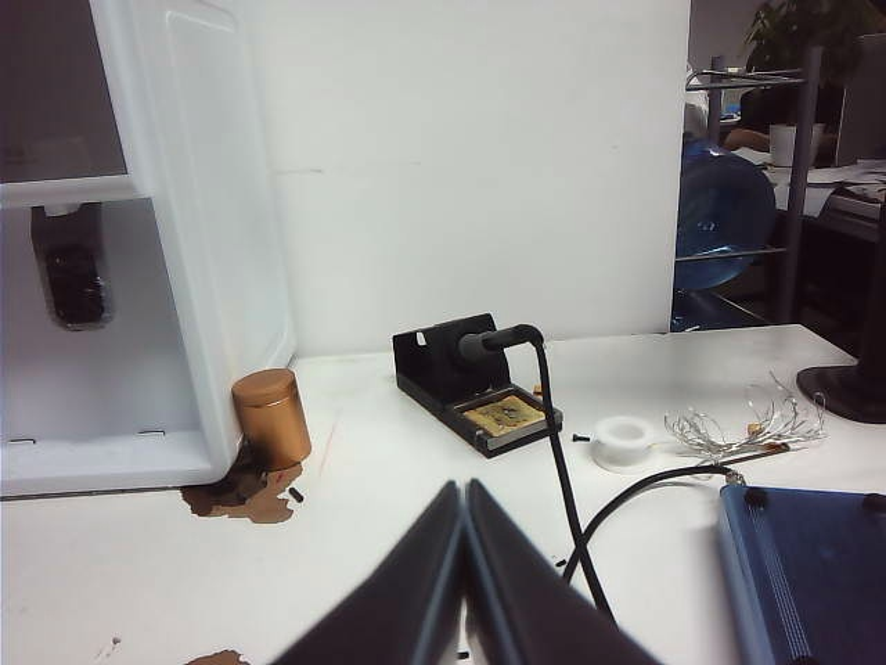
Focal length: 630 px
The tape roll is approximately 4.0 cm in width.
